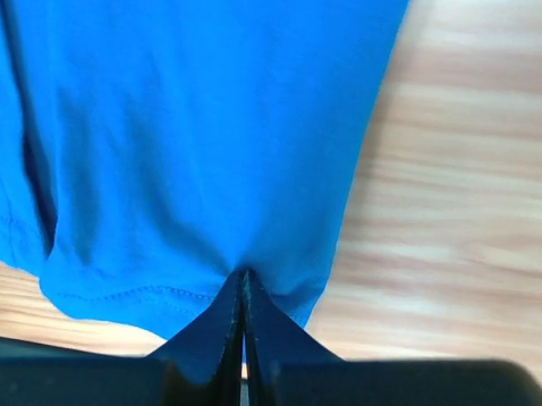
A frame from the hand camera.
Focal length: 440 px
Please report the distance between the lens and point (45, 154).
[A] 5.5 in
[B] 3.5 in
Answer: [A]
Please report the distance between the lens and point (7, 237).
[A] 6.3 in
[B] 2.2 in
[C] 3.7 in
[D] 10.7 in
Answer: [A]
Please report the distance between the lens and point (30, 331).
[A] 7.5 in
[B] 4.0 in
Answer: [A]
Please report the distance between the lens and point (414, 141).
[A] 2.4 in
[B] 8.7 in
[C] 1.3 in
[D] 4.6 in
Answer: [D]
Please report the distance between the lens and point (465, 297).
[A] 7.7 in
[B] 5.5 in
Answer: [B]
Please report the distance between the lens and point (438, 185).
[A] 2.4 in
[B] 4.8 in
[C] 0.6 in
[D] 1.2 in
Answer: [B]
